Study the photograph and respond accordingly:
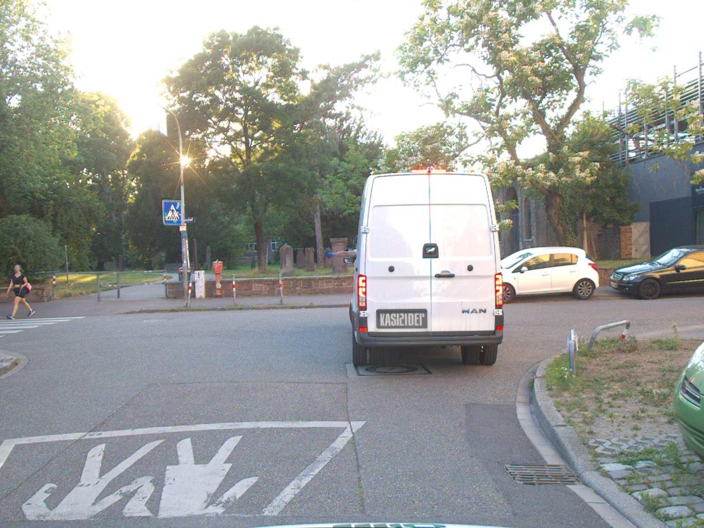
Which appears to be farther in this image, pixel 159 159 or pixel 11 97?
pixel 159 159

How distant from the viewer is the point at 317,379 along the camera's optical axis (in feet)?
29.4

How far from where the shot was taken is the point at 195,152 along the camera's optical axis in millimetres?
41708

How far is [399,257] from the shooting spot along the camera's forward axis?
9116mm

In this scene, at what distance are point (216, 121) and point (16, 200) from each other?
12154mm

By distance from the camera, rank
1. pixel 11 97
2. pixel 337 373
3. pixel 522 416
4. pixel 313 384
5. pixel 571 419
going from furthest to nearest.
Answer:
pixel 11 97, pixel 337 373, pixel 313 384, pixel 522 416, pixel 571 419

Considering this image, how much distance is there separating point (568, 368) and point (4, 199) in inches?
1078

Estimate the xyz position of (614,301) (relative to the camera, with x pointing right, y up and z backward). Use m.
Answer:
(7.38, -0.99, -19.97)

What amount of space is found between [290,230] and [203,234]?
8974 millimetres

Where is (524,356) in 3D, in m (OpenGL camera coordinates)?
(2.65, -1.35, -10.95)

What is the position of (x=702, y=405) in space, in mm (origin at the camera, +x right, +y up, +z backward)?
(2327, -892, -4724)

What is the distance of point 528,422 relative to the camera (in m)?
6.86

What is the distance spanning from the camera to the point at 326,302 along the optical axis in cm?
2279

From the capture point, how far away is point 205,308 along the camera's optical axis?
73.0ft

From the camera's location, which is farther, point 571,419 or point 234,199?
point 234,199

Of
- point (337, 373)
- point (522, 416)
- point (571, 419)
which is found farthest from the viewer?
point (337, 373)

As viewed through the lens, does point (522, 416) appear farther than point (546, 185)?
No

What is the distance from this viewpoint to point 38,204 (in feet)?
117

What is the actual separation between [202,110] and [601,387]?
36.0m

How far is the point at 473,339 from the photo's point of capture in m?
8.94

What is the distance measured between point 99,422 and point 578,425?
451 centimetres

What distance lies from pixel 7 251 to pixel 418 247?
873 inches

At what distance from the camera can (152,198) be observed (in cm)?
6518
